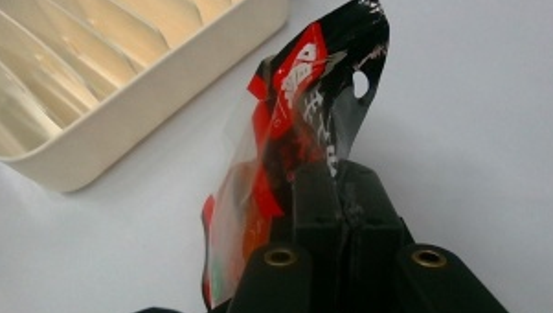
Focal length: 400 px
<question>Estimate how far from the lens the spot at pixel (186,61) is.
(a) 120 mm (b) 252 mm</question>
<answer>(b) 252 mm</answer>
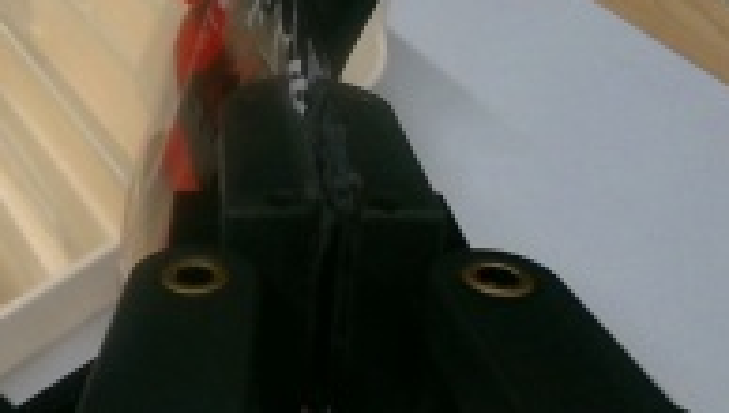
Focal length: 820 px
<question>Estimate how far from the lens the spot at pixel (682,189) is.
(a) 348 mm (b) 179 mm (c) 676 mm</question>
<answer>(a) 348 mm</answer>
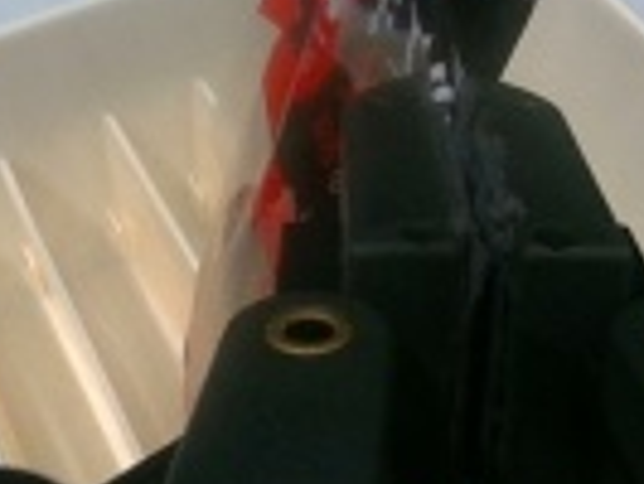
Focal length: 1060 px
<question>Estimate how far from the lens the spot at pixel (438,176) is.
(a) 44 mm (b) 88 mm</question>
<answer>(b) 88 mm</answer>
